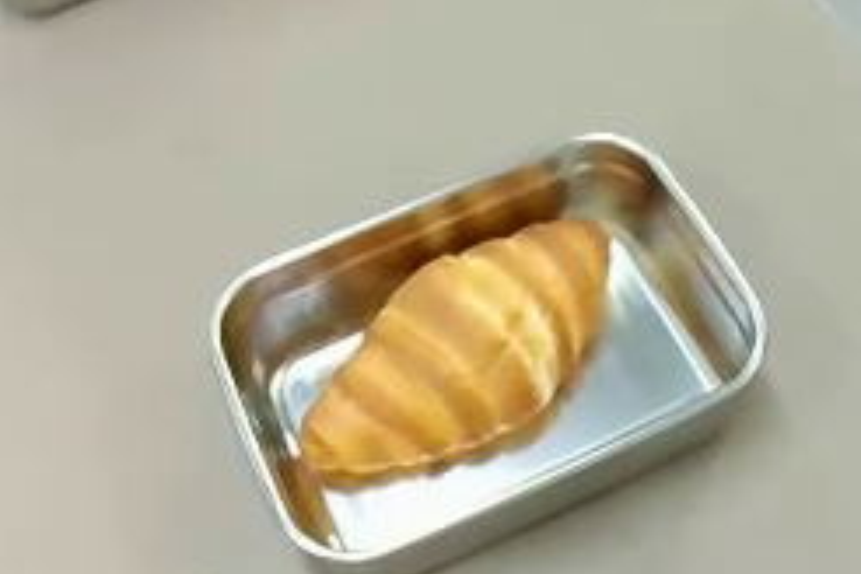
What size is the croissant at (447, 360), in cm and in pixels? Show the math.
Physical size ≈ 13.2 cm
Opposite edges: (301, 433), (608, 280)
Size in the image = √((608 − 301)² + (433 − 280)²) = 343 px
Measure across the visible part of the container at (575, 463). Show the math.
Physical size ≈ 12.6 cm
Opposite edges: (431, 202), (557, 510)
Size in the image = √((557 − 431)² + (510 − 202)²) = 333 px
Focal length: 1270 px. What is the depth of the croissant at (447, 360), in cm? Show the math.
Depth = focal length × physical size ÷ size in the image = 1270 × 13.2 ÷ 343 = 48.9 cm
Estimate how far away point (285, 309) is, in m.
0.482
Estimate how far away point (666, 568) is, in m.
0.450
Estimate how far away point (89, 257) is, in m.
0.547
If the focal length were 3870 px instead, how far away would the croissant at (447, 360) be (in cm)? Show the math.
Depth = focal length × physical size ÷ size in the image = 3870 × 13.2 ÷ 343 = 148.9 cm
